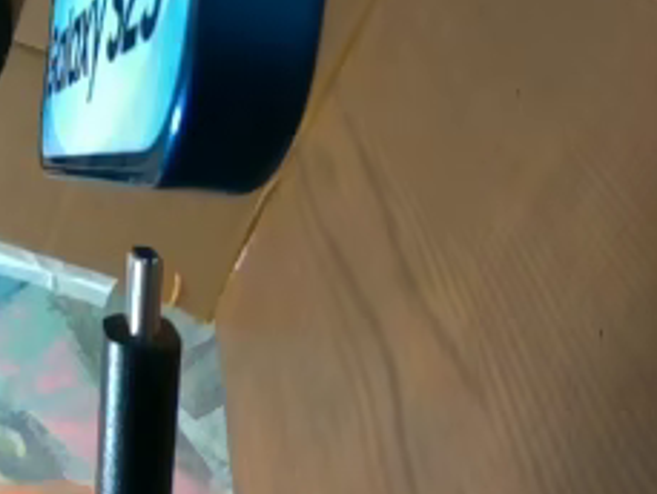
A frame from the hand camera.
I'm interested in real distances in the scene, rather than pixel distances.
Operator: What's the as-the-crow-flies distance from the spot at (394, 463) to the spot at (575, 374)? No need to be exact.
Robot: Around 6 in
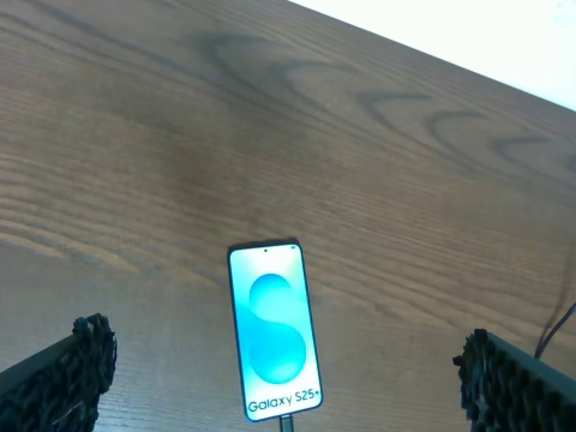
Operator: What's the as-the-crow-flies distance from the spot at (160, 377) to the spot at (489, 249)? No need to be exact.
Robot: Around 16 in
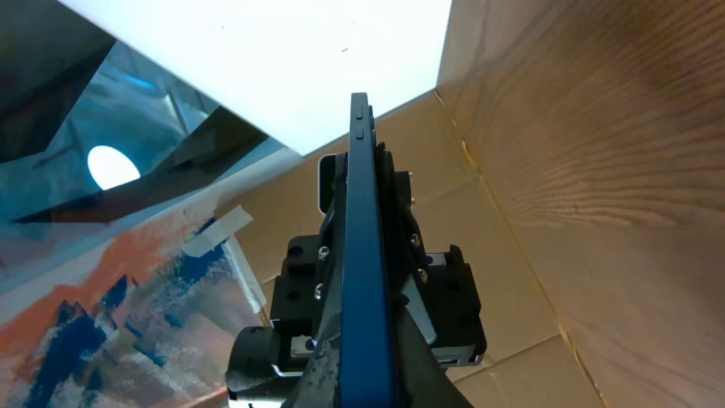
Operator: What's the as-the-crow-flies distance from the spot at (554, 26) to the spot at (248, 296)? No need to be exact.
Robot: Around 33 in
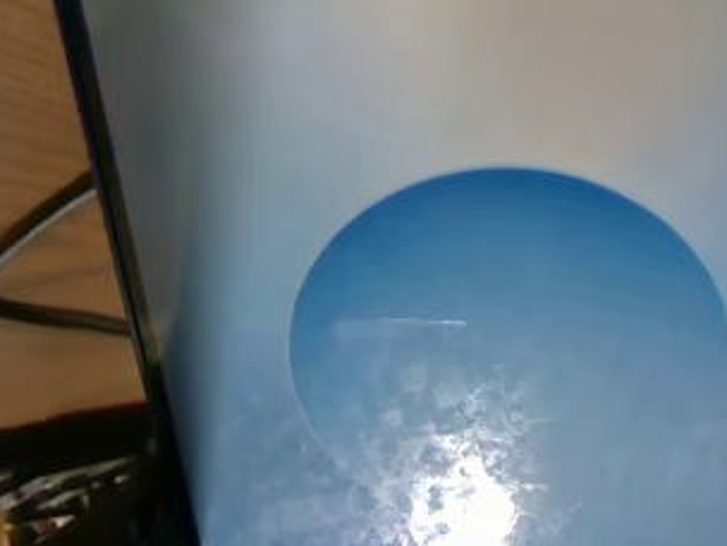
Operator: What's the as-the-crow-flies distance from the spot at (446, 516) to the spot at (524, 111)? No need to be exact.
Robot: Around 2 in
